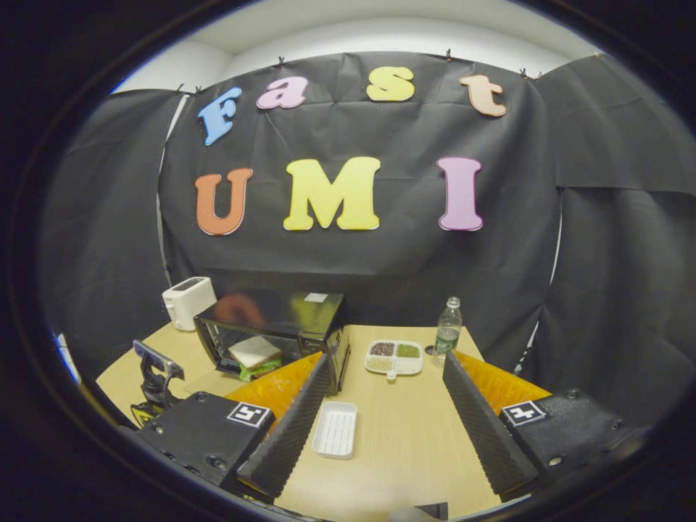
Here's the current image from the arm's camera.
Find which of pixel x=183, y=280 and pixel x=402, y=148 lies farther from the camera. Pixel x=183, y=280.
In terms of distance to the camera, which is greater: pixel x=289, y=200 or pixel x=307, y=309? Pixel x=289, y=200.
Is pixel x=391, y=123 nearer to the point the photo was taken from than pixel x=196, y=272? Yep.
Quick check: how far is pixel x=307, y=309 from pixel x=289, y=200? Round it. 48 cm.
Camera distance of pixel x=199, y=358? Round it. 54 cm.
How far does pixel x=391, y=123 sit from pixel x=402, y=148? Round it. 13 cm.
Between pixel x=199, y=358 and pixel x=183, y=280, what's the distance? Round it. 61 cm.
